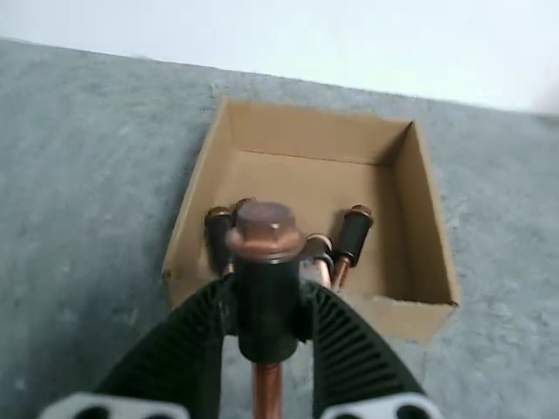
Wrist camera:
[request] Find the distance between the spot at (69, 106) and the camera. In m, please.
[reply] 0.372
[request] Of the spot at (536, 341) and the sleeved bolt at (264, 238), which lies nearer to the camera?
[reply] sleeved bolt at (264, 238)
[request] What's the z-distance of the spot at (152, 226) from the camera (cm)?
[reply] 28.7
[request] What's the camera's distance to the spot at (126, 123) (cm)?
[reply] 36.4
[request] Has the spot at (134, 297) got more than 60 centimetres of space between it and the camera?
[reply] no
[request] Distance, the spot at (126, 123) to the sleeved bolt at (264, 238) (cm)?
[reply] 30.4
